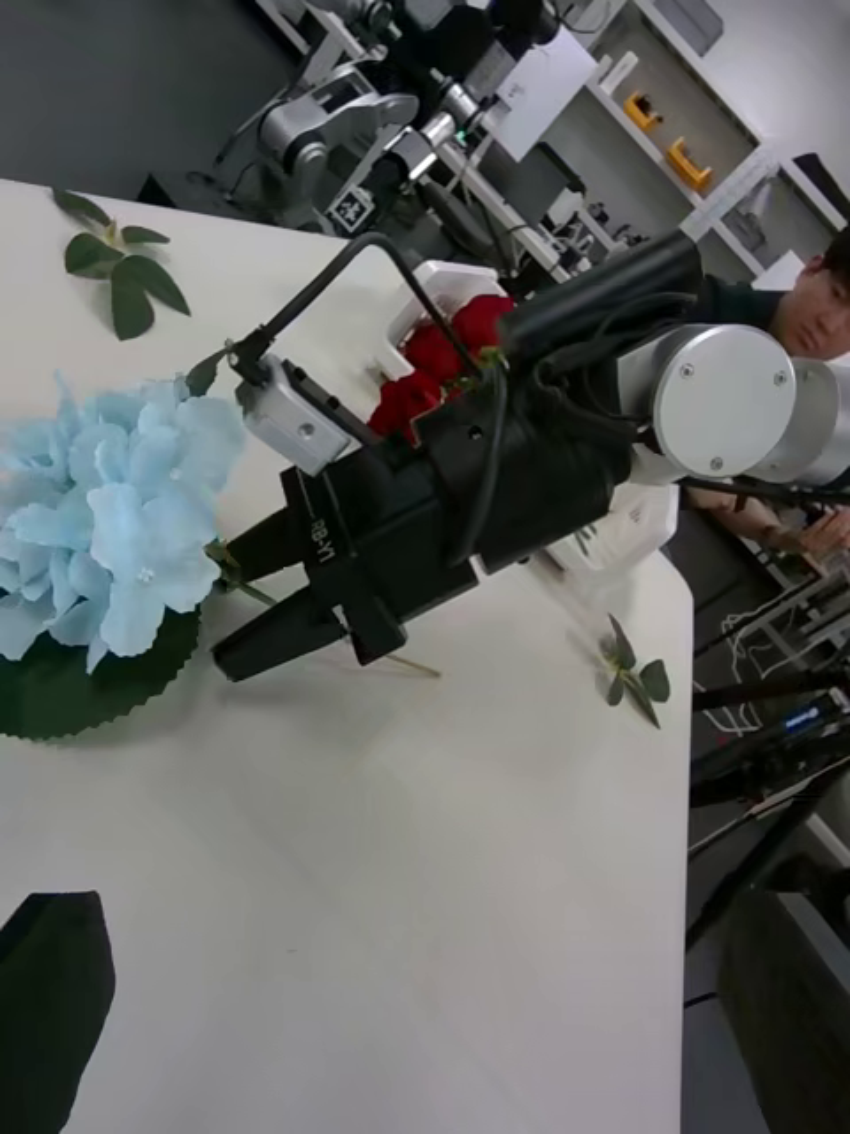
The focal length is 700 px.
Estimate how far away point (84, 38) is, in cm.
286.4
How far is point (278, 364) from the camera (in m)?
0.281
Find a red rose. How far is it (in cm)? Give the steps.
Pixel: (429, 348)
Edge pixels: (413, 334), (455, 377)
Size in pixels = √((455 − 413)² + (377 − 334)²) = 60 px
Physical size ≈ 6.4 cm
Depth = focal length × physical size / size in pixels = 700 × 6.4 / 60 = 74.7 cm
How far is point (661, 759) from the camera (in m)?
0.634
